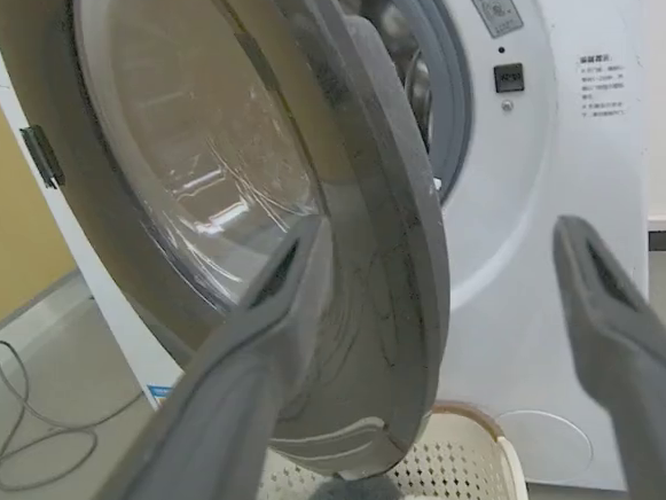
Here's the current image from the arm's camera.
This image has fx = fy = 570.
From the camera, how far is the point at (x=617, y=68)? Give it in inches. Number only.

13.8

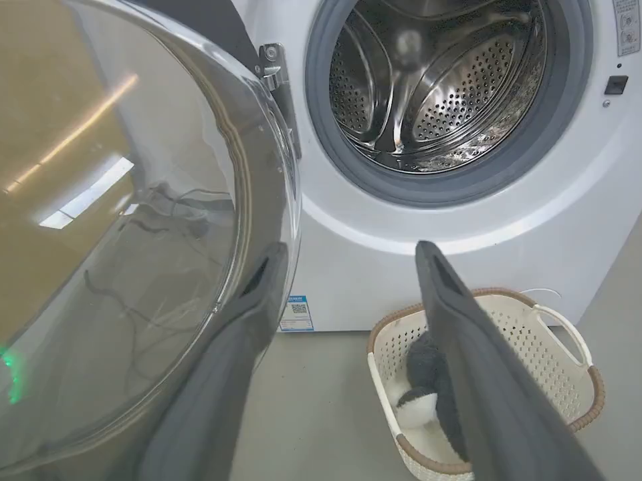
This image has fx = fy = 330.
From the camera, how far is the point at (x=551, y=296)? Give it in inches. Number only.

21.2

